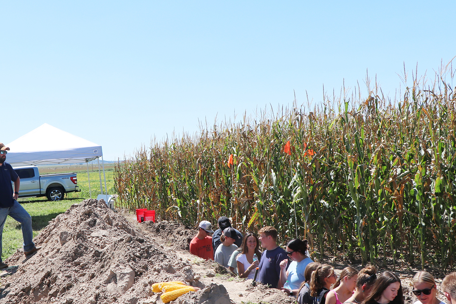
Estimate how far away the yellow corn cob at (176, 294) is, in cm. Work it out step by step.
Opposite edges: (162, 301), (197, 287)
Real size ≈ 25.7 cm
Size in the image = √((197 - 162)² + (301 - 287)²) = 38 px
Focal length ≈ 430 px
Depth = focal length × real size / size in the image = 430 × 25.7 / 38 = 290.8 cm
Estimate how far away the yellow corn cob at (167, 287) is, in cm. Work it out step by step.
Opposite edges: (151, 288), (187, 285)
Real size ≈ 27.5 cm
Size in the image = √((187 - 151)² + (288 - 285)²) = 36 px
Depth = focal length × real size / size in the image = 430 × 27.5 / 36 = 328.5 cm
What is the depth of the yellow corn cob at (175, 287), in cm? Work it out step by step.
Opposite edges: (162, 291), (188, 285)
Real size ≈ 19.9 cm
Size in the image = √((188 - 162)² + (291 - 285)²) = 27 px
Depth = focal length × real size / size in the image = 430 × 19.9 / 27 = 316.9 cm
